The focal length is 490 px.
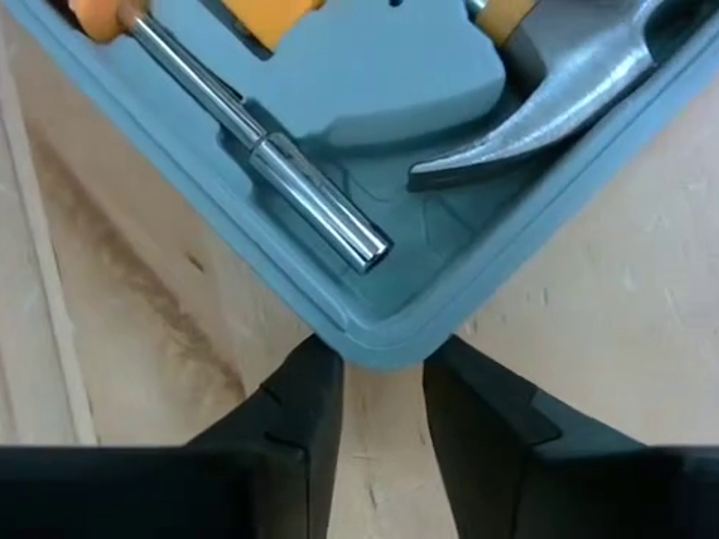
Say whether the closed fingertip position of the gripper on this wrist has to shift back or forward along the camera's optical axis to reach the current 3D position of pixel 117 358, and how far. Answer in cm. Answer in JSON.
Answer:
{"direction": "forward", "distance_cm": 2.6}

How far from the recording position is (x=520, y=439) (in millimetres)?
62

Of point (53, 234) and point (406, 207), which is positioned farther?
point (53, 234)

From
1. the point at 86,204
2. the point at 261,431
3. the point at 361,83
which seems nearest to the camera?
the point at 261,431

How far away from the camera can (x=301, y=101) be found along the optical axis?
11.5 cm

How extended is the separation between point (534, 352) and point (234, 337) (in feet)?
0.25

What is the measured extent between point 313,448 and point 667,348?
9.6 cm

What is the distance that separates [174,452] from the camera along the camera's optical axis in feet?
0.12

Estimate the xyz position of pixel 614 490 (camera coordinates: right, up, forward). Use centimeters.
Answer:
(2.3, -2.0, 4.4)

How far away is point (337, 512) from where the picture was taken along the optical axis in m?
0.12

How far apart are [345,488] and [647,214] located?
0.10m

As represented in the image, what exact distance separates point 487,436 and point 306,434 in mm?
27

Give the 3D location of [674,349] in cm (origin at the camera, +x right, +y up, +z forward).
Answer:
(7.4, -1.9, 11.6)

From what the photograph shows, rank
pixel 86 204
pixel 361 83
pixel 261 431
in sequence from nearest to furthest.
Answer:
1. pixel 261 431
2. pixel 361 83
3. pixel 86 204

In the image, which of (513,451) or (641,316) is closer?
(513,451)

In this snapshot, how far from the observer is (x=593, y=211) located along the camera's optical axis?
11.9 centimetres

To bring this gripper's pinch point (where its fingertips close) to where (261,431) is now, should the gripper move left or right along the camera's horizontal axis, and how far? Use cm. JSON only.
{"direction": "left", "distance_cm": 2.1}

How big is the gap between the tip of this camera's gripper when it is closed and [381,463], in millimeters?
34

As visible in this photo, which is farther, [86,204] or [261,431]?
[86,204]

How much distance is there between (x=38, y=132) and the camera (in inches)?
5.62

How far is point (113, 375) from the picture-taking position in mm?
135

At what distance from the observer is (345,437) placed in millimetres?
125

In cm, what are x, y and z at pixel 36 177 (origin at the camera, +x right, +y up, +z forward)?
(-9.5, 2.7, 14.2)

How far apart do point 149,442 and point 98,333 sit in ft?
0.11

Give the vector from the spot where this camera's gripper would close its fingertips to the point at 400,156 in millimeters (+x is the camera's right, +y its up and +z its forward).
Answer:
(1, 45, 6)

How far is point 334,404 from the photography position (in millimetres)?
81

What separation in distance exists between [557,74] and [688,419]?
0.09 m
